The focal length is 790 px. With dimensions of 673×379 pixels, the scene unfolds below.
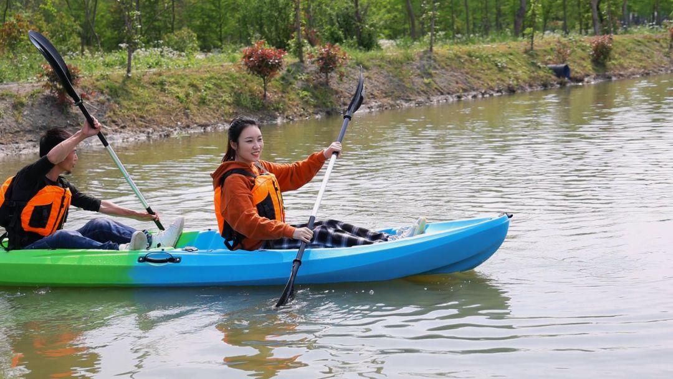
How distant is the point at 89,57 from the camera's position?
57.8ft

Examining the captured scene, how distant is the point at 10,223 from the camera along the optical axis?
5.44m

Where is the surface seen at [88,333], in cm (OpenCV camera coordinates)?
(-145, 84, 464)

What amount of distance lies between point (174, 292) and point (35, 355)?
3.99 feet

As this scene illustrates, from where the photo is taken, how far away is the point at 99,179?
389 inches

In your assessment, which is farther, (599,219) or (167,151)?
(167,151)

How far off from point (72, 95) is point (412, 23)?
905 inches

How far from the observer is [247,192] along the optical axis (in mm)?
4961

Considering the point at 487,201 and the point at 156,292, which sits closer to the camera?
the point at 156,292

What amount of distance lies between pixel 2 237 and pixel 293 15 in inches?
638

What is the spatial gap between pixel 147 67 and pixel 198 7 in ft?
41.6

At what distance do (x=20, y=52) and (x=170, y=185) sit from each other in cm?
1013

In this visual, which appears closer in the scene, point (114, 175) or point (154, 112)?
point (114, 175)

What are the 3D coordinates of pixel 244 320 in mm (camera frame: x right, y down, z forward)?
(-547, 777, 4727)

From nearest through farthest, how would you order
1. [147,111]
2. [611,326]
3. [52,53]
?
1. [611,326]
2. [52,53]
3. [147,111]

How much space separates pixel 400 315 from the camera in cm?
462

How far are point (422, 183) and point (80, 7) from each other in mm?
22491

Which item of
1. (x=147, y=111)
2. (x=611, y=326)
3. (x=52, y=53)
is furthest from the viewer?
(x=147, y=111)

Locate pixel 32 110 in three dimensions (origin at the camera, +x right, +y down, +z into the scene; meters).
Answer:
(-5.11, -1.32, 13.34)

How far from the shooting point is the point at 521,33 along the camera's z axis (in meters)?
29.3

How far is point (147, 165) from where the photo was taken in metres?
10.9

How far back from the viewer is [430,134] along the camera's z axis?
1320 centimetres

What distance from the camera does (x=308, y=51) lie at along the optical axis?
1944cm
